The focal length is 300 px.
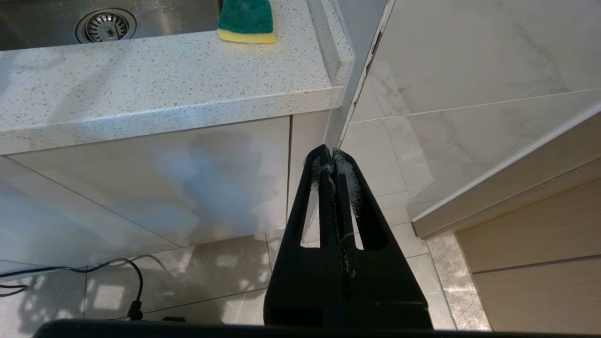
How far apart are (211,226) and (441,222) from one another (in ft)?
1.99

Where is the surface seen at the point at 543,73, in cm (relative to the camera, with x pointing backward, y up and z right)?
(-31.7, 10.2, 25.6)

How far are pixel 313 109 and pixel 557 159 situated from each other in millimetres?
429

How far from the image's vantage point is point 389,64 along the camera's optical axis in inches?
10.16

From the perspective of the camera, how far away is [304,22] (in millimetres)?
332

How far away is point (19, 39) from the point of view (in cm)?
59.8

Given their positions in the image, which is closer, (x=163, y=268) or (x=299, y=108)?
(x=299, y=108)

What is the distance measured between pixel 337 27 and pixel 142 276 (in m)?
0.95

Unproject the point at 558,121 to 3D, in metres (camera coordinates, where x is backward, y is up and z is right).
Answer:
(-0.436, 0.070, 0.374)

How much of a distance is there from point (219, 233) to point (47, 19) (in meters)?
0.61

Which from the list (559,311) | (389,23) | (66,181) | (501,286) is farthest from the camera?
(501,286)

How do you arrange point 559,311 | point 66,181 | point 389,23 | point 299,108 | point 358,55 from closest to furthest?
point 389,23
point 358,55
point 299,108
point 66,181
point 559,311

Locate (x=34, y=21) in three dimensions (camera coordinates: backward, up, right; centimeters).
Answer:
(-61.4, 30.3, -54.9)

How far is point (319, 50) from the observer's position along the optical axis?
1.042 ft

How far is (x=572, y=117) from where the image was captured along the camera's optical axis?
0.43 meters

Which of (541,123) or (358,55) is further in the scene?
(541,123)

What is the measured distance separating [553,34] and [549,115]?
0.647ft

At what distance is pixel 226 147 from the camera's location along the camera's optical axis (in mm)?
408

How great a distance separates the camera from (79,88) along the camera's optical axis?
29.2cm

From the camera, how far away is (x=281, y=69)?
1.009 ft

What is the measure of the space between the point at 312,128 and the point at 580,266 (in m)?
0.64

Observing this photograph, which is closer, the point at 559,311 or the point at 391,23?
the point at 391,23

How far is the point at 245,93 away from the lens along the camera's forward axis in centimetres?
29.4
